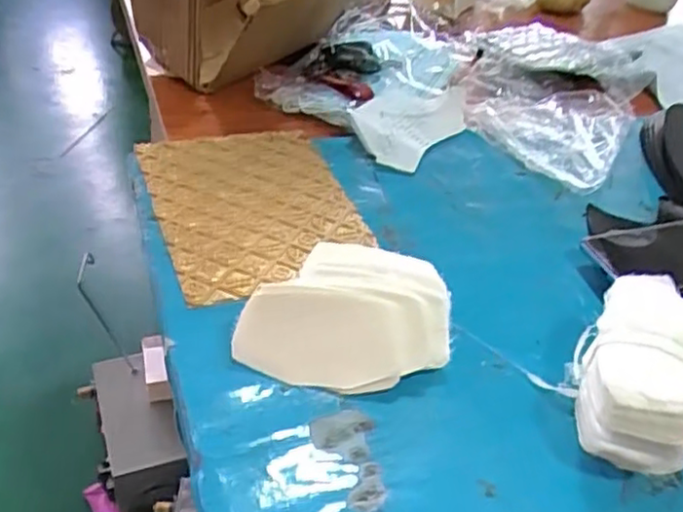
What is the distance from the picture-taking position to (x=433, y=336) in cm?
41.6

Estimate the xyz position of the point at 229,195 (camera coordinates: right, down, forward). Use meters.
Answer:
(-0.086, -0.047, 0.532)

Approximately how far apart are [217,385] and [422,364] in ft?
0.397

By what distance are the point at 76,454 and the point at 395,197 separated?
0.821 metres

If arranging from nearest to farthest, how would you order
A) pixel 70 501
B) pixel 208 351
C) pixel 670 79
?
pixel 208 351
pixel 670 79
pixel 70 501

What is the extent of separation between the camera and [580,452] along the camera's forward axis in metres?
0.394

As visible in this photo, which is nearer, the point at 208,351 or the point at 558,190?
the point at 208,351

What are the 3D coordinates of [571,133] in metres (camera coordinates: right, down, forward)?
(0.208, -0.111, 0.630)

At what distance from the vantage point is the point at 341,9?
2.287 feet

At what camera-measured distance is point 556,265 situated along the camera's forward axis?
515 millimetres

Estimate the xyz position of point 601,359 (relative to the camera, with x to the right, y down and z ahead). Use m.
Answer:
(0.139, 0.056, 0.372)

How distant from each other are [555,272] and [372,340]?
17.6cm

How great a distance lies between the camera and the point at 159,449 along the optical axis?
1048 millimetres

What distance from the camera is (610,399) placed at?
354 mm

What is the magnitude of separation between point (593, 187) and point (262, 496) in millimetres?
383

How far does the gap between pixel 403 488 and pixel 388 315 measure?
0.098 m

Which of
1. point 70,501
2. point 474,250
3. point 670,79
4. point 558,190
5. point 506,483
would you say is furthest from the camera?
point 70,501

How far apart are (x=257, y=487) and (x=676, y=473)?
9.20 inches

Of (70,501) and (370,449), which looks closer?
(370,449)

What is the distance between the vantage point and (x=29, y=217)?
166.4 cm

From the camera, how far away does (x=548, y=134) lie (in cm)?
63.3

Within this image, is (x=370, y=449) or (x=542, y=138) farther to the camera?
(x=542, y=138)

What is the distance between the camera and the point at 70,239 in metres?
1.573
